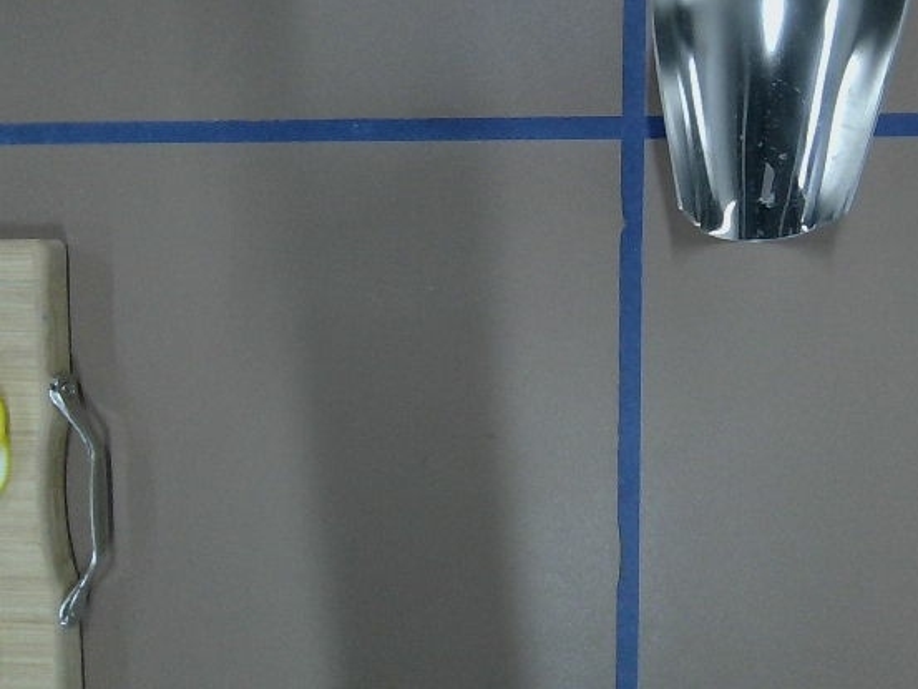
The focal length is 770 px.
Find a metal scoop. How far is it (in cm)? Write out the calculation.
Pixel: (776, 43)
Endpoints: (654, 67), (892, 67)
Size in pixels = 892 - 654 = 238 px
Physical size ≈ 9.2 cm
Distance from the camera = focal length × physical size / size in pixels = 770 × 9.2 / 238 = 29.8 cm
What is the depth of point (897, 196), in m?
0.330
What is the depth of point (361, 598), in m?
0.357
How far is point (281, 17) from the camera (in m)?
0.343
